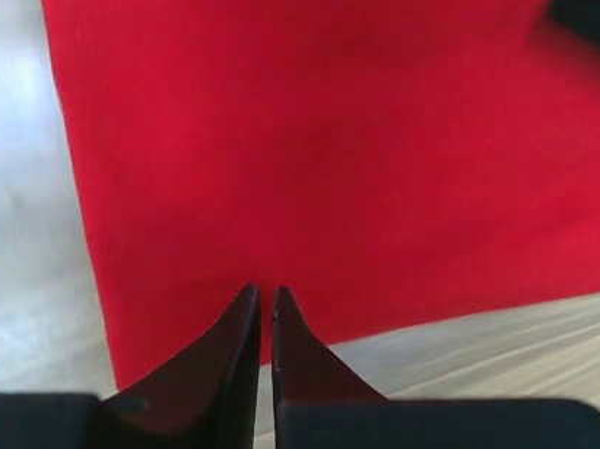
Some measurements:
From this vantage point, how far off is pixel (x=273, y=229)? around 17.1 centimetres
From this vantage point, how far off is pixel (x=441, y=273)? around 19.2 centimetres
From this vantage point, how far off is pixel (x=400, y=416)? around 3.3 centimetres
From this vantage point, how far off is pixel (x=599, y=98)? around 18.8 centimetres
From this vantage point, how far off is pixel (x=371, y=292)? around 18.7 centimetres
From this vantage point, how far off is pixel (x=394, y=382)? around 20.1 centimetres
